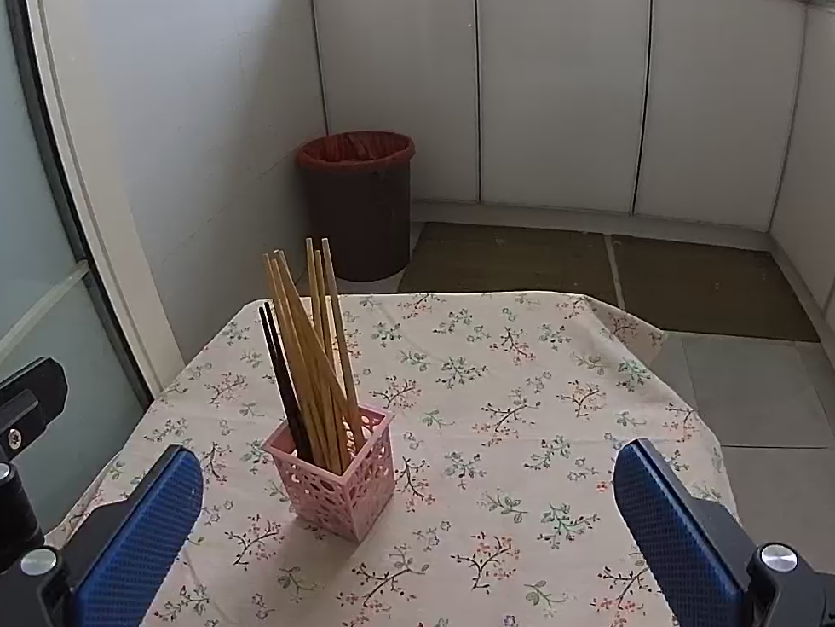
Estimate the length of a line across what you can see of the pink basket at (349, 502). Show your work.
Actual size ≈ 9.3 cm
Edges: (286, 490), (393, 466)
Size in pixels = √((393 - 286)² + (490 - 466)²) = 110 px
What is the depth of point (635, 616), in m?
0.33
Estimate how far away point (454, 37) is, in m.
1.10
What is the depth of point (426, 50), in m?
1.14
